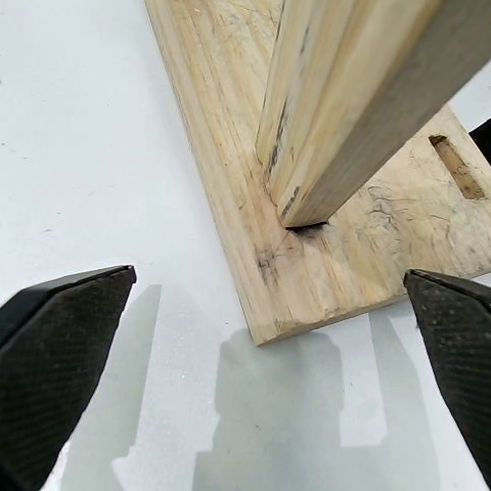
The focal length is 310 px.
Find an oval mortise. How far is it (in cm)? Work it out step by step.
Position in the image: (472, 189)
Edges: (437, 135), (477, 199)
Apparent size = sqrt((477 - 437)^2 + (199 - 135)^2) = 75 px
Actual size ≈ 3.7 cm
Depth = focal length * actual size / apparent size = 310 * 3.7 / 75 = 15.3 cm
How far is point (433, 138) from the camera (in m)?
0.15
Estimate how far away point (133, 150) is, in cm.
12.7
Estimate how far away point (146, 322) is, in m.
0.10
